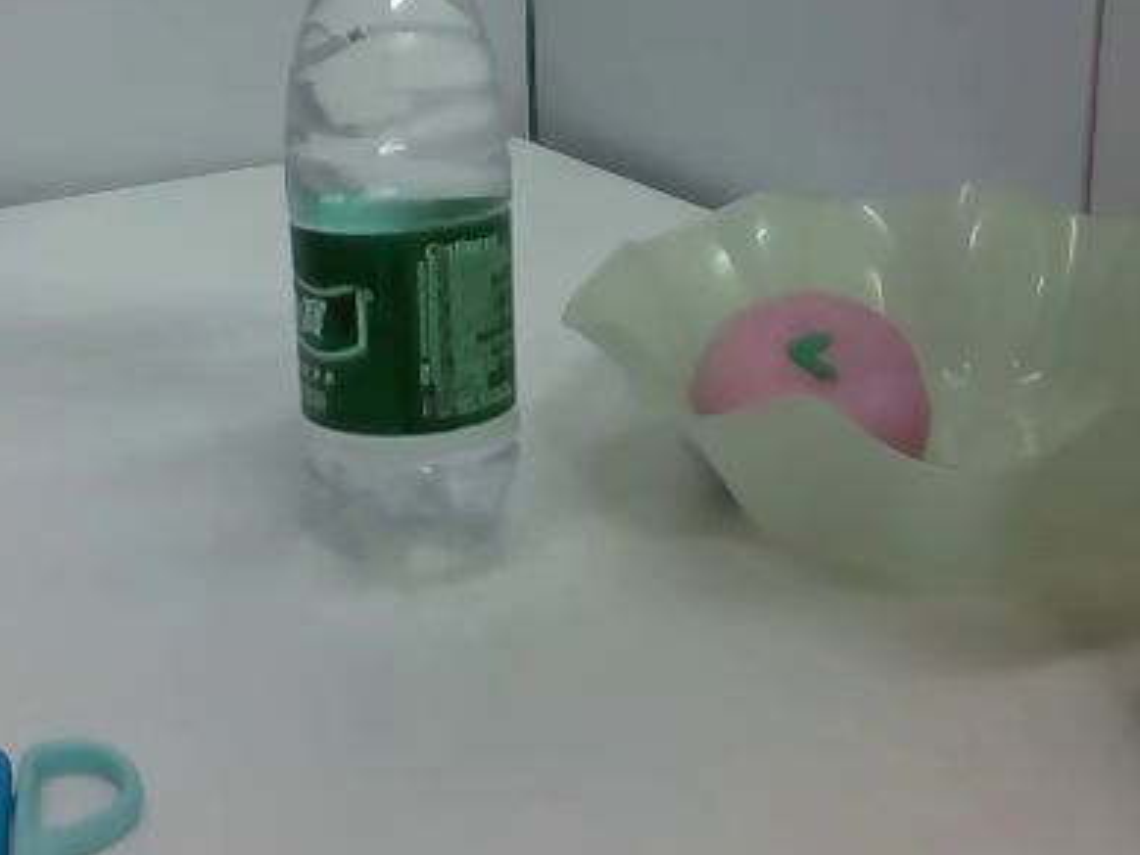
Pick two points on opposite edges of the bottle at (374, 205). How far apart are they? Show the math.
Physical span ≈ 5.7 cm
Opposite edges: (289, 208), (509, 201)
Span in the image = √((509 - 289)² + (208 - 201)²) = 220 px
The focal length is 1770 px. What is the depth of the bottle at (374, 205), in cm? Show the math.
Depth = focal length × physical span / span in the image = 1770 × 5.7 / 220 = 45.9 cm
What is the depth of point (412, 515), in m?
0.48
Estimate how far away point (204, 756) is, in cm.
39.6
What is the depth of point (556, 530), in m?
0.49
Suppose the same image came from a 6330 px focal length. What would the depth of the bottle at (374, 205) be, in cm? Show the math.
Depth = focal length × physical span / span in the image = 6330 × 5.7 / 220 = 164.0 cm
